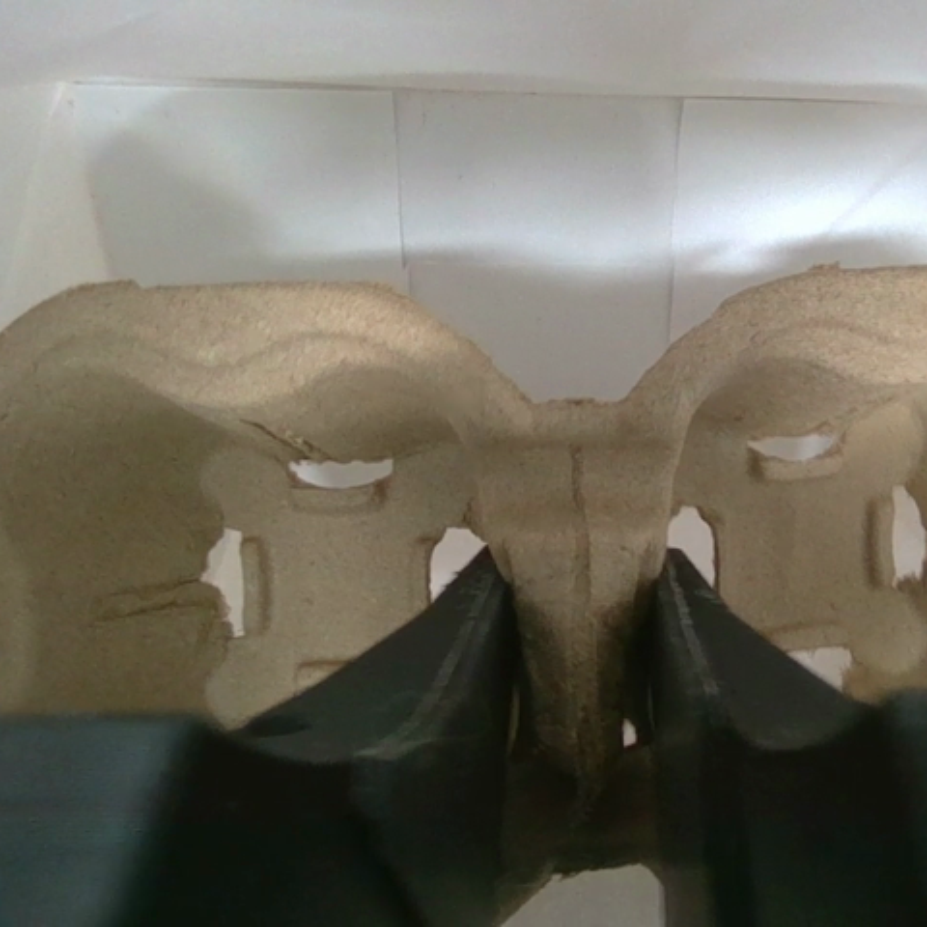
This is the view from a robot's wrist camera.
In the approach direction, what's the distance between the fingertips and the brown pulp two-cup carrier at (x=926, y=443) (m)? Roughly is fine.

0.03m

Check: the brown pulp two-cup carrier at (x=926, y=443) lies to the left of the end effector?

Nope

